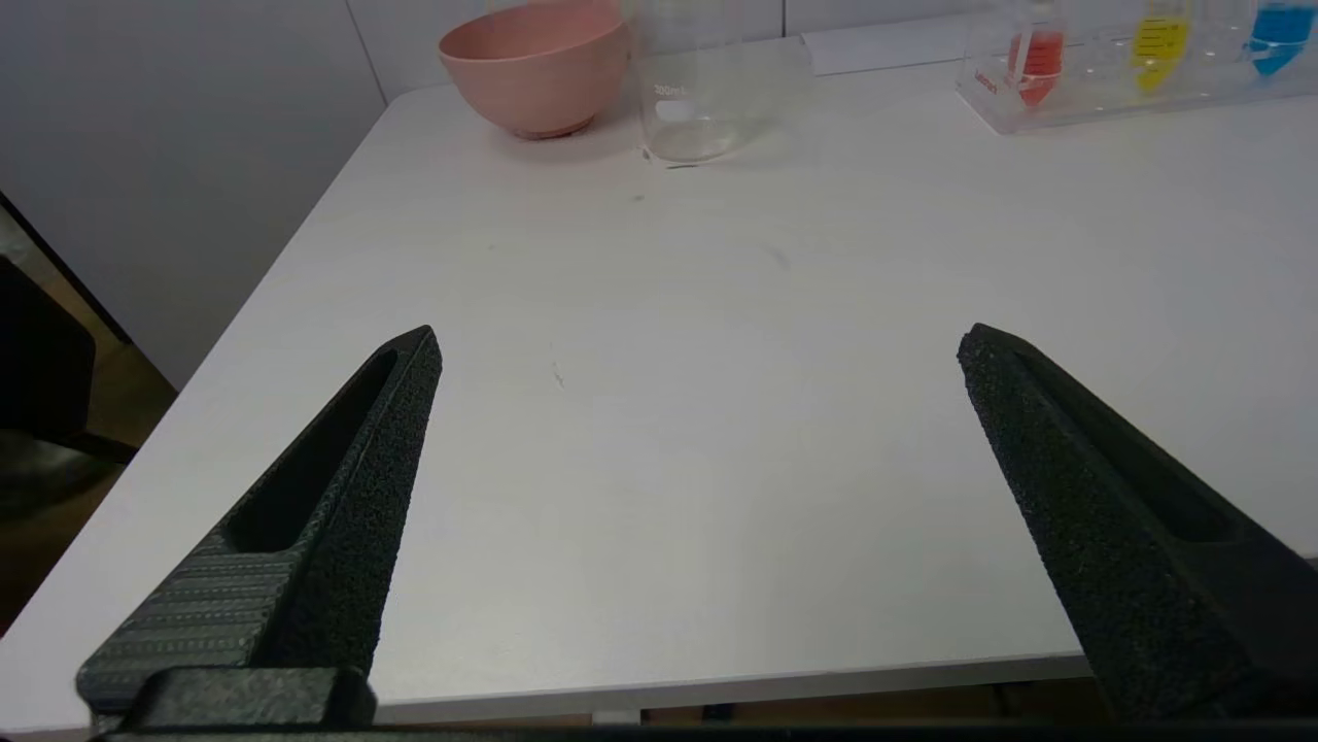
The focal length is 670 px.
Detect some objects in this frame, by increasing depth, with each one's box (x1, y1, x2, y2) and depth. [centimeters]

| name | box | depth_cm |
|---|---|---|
| yellow liquid tube | [1130, 2, 1190, 93] | 41.7 |
| red liquid tube | [1008, 27, 1066, 107] | 42.8 |
| pink bowl | [439, 0, 629, 139] | 45.9 |
| clear glass beaker | [632, 0, 744, 163] | 47.6 |

